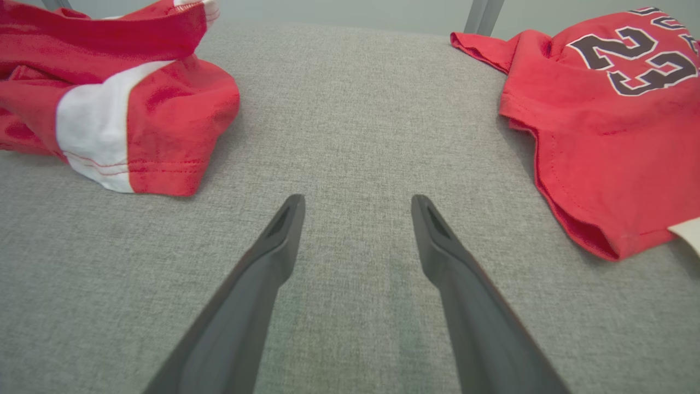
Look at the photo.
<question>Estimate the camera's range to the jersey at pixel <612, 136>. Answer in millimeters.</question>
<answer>170 mm</answer>
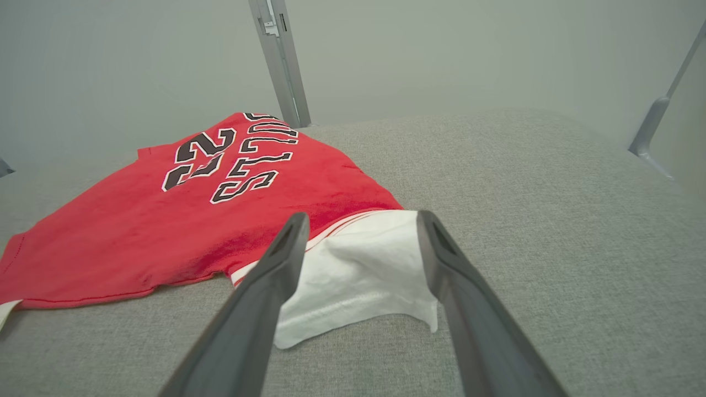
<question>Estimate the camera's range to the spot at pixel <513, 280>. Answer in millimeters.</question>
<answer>187 mm</answer>
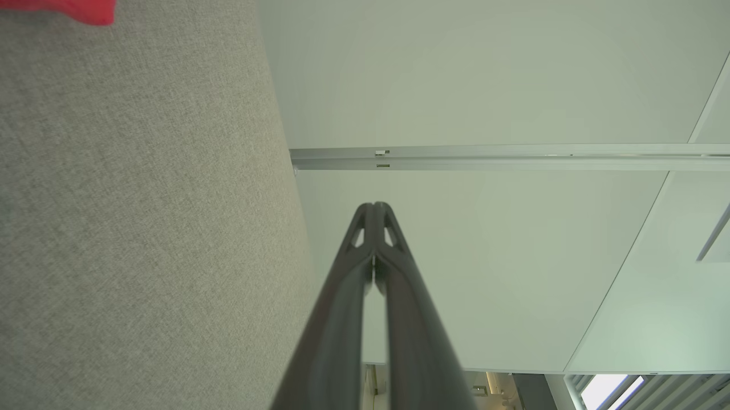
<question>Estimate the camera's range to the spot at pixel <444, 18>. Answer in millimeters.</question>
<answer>480 mm</answer>
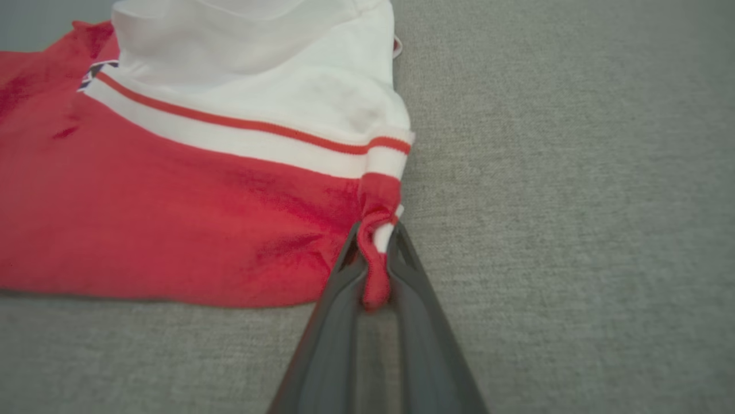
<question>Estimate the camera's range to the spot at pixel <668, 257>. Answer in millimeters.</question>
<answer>85 mm</answer>
